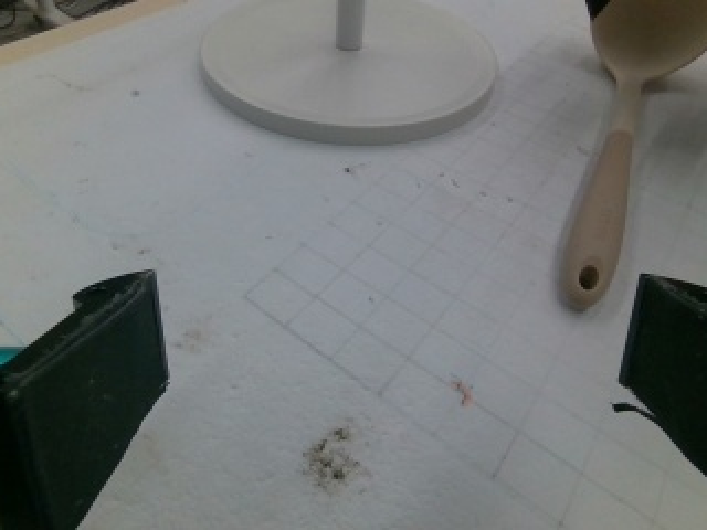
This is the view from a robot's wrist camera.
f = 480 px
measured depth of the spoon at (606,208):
9 inches
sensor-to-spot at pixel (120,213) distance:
9 inches
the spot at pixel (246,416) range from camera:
7 inches
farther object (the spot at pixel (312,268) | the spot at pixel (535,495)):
the spot at pixel (312,268)
